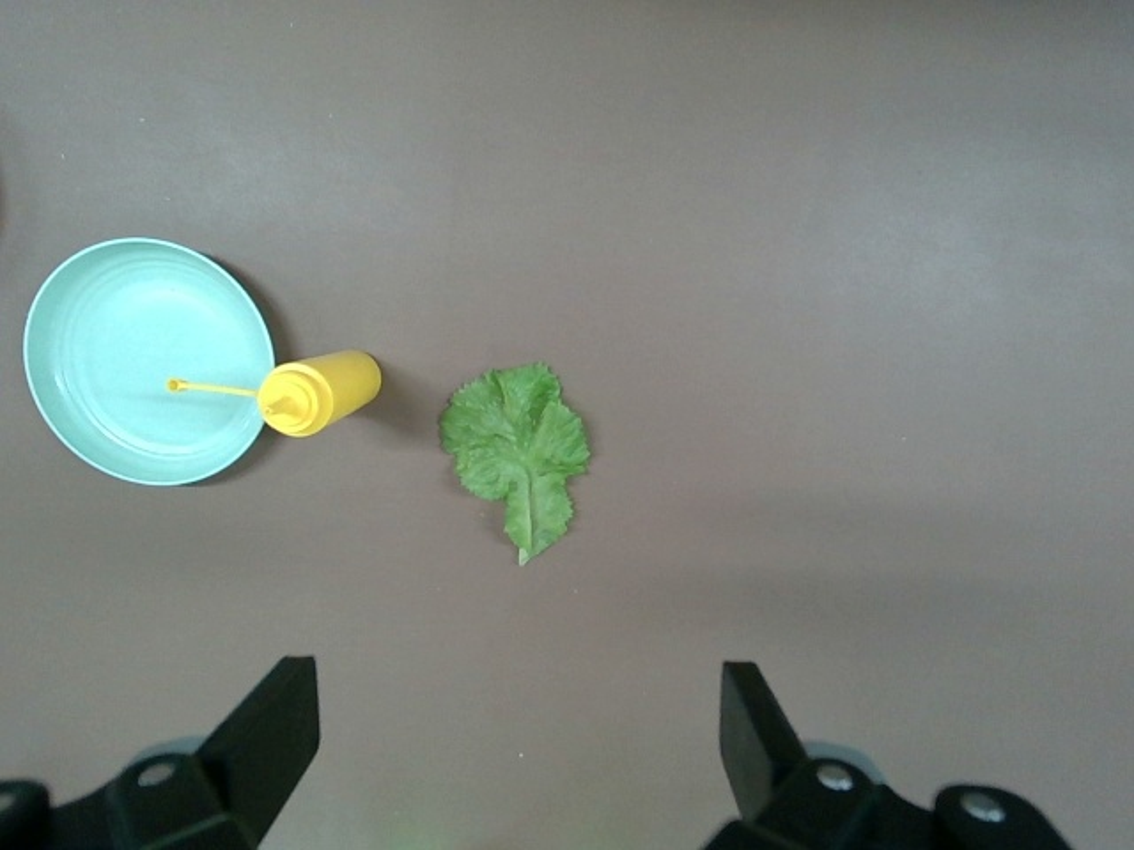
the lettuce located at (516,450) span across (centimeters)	11.2
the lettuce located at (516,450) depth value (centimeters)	57.5
